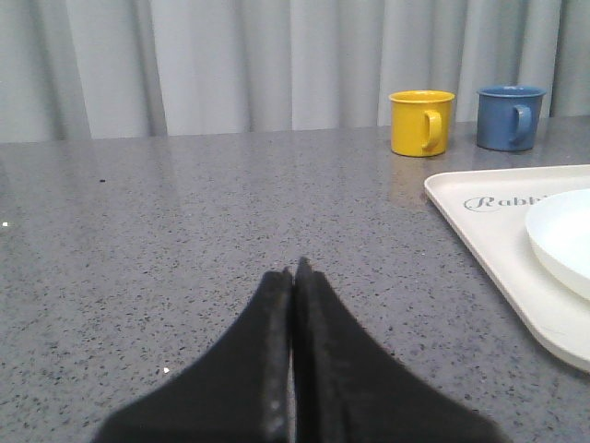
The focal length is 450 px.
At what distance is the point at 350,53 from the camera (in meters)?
0.694

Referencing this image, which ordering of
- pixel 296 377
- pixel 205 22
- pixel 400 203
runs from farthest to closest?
pixel 205 22 > pixel 400 203 > pixel 296 377

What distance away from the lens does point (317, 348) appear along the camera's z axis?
0.081 meters

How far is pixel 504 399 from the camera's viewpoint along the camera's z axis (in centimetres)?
20.4

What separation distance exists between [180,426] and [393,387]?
0.102ft

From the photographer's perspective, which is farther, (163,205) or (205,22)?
(205,22)

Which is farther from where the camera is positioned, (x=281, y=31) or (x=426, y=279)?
(x=281, y=31)

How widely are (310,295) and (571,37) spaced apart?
29.84 inches

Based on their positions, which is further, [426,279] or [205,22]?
[205,22]

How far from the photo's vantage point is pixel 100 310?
28.5cm

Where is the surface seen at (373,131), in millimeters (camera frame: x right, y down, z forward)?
(120, -107, 696)

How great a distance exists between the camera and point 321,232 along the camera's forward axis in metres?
0.373

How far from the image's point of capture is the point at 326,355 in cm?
7.7

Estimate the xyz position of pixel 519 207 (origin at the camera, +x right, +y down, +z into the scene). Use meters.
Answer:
(0.194, 0.005, 0.396)

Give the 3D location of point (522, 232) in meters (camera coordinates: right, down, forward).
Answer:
(0.174, 0.024, 0.351)

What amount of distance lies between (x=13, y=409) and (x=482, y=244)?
304 mm

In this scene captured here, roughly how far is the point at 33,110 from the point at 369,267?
630 millimetres

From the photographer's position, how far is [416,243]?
13.60 inches

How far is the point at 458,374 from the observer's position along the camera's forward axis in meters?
0.219

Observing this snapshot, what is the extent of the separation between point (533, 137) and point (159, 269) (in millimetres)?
467

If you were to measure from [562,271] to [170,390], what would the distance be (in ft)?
0.875

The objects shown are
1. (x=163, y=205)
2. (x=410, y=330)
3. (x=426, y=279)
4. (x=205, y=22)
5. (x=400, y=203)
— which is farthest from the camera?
(x=205, y=22)

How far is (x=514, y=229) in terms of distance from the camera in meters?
0.356
